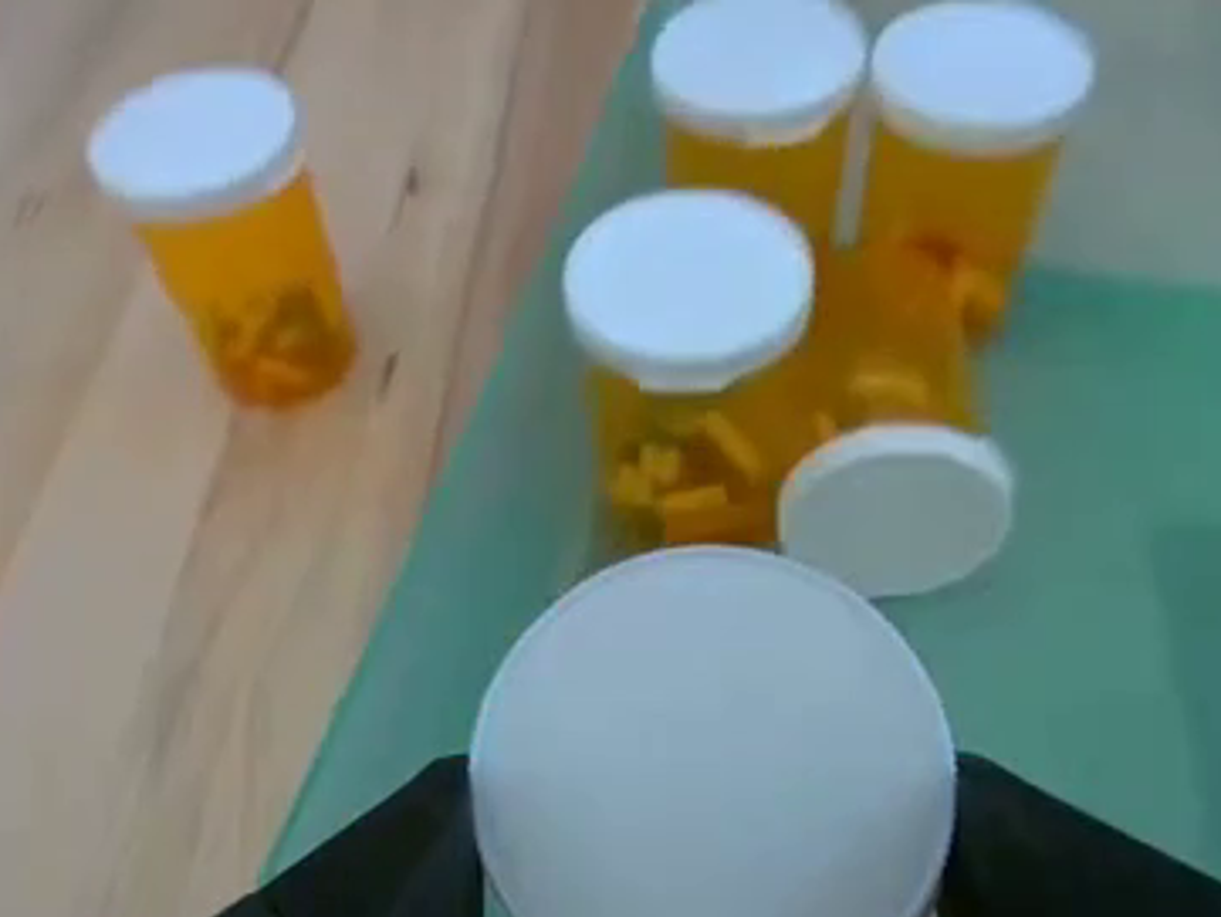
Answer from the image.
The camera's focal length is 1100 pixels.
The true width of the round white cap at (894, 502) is 4 cm.
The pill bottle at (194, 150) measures 4 cm across.
